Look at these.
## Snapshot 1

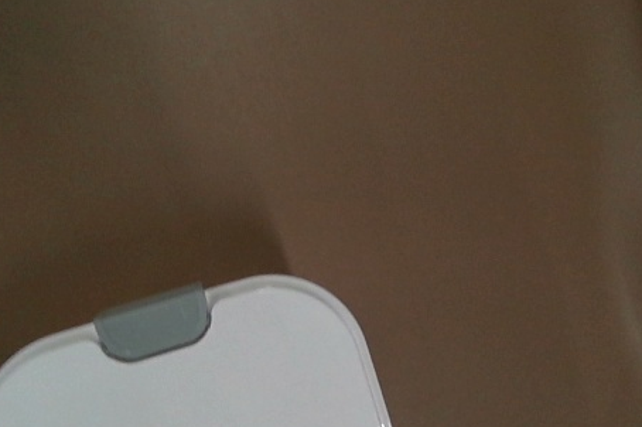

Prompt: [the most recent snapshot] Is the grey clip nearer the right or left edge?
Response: Left

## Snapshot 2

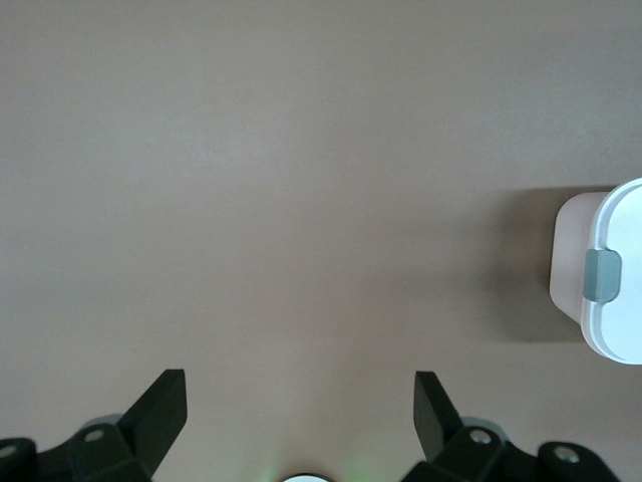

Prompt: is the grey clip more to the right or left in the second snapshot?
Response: Right

